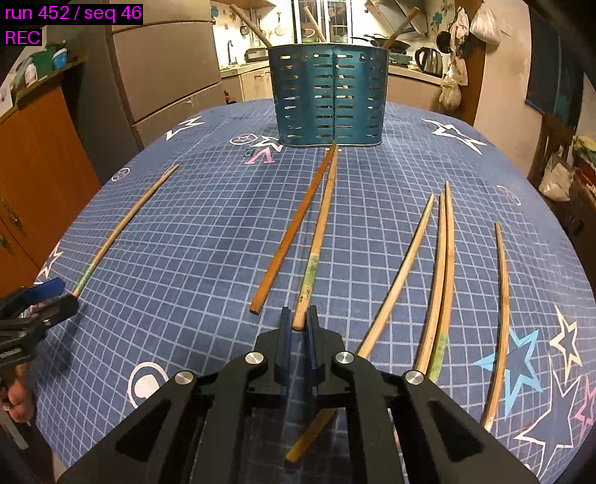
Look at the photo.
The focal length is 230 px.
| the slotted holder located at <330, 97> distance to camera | 8.8 in |
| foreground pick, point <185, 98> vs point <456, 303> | point <456, 303> |
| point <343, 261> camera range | 6.1 in |
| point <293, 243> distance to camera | 6.6 in |
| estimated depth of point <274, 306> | 5.4 in |
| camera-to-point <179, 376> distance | 2.4 in |
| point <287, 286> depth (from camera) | 5.7 in |
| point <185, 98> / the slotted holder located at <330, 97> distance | 29.1 in |
